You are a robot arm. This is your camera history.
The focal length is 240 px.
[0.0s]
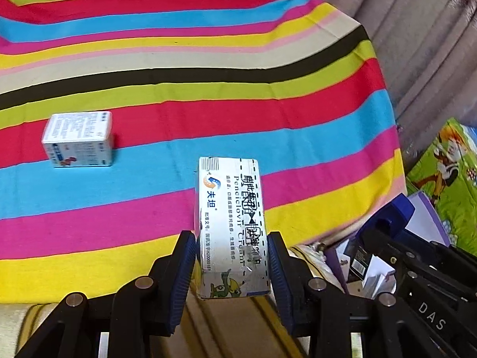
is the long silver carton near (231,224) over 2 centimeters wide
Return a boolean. True
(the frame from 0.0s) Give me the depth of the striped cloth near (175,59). 36.4 centimeters.
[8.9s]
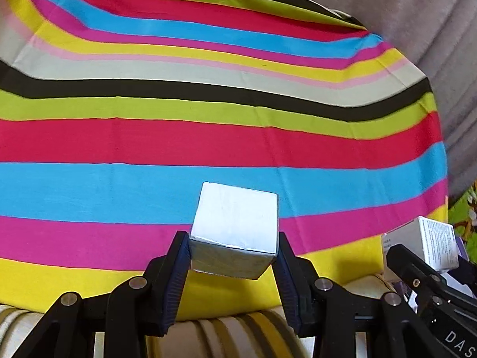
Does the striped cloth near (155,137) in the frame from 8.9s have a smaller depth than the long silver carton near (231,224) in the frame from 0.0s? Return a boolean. False
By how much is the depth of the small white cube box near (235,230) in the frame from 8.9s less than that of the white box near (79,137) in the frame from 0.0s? 8.0 centimeters.
